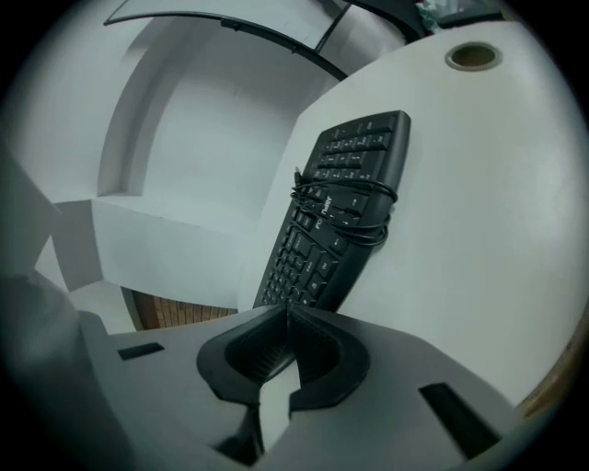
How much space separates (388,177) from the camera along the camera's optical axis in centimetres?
10.3

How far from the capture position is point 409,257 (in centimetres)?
9.2

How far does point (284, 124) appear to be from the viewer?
556mm

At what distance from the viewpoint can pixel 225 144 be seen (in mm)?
507

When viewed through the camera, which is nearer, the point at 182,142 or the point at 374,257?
the point at 374,257

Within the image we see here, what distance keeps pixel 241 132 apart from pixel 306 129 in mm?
343

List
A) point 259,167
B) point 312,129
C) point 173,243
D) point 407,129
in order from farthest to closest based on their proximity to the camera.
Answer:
point 259,167 → point 173,243 → point 312,129 → point 407,129

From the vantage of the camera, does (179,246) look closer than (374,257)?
No

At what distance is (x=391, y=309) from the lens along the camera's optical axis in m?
0.093

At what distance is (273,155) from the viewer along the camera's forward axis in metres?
0.595

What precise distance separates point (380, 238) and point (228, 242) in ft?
1.683

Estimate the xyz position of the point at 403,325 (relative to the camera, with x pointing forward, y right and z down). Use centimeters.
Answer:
(8.0, 8.6, 7.1)

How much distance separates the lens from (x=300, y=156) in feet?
1.099

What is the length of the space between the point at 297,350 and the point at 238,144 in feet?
2.295

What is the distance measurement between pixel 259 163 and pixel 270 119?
0.218 meters

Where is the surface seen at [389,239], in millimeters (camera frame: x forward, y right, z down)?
(110, 85, 4)

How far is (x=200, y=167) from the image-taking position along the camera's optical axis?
50.0 cm
